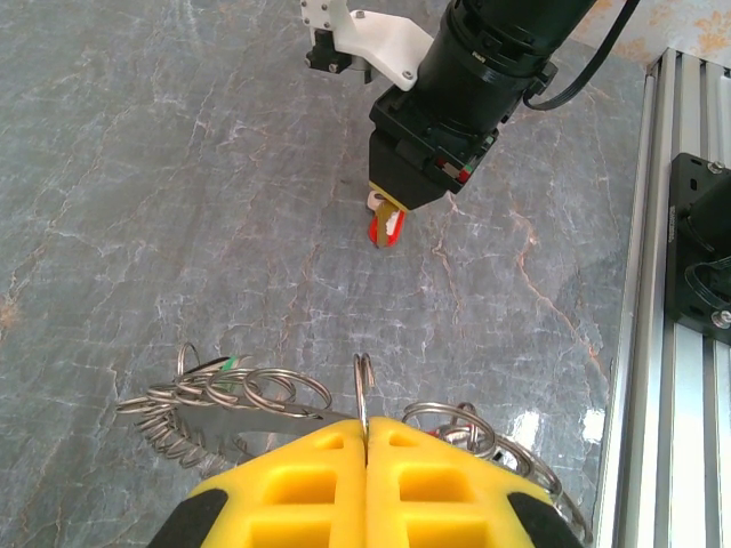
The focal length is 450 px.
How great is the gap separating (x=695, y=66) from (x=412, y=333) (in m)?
0.532

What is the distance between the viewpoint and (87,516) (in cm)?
21.7

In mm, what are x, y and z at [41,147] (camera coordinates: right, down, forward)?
(-237, -95, 331)

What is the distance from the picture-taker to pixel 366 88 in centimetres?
42.5

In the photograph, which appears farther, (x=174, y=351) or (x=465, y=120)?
(x=174, y=351)

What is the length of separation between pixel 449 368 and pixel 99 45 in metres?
0.412

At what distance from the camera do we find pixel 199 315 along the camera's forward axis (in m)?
0.280

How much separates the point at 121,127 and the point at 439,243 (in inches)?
10.48

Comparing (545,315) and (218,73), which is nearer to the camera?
(545,315)

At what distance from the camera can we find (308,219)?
0.333 meters

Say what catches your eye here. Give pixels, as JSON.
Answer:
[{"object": "keyring", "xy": [229, 400]}]

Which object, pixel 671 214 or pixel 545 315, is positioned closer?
pixel 545 315

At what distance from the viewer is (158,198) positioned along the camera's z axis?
0.323 m

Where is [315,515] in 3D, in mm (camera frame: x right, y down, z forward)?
(-6, 32, 59)

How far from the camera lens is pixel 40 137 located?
33.6cm

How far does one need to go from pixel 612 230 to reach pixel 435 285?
17.4 centimetres

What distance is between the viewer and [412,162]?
25.3cm

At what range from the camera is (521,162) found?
1.319 ft
